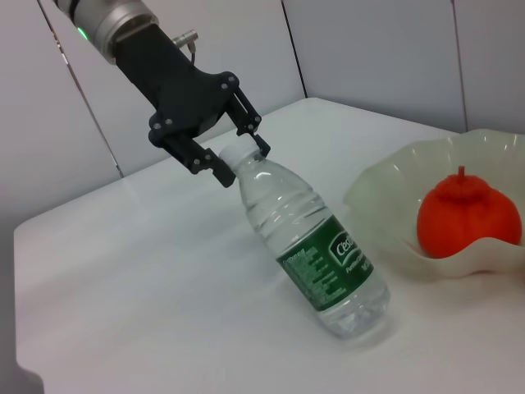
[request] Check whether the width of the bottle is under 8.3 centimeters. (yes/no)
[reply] yes
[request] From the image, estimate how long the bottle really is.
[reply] around 18.5 centimeters
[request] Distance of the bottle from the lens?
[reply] 37.2 centimeters, roughly.
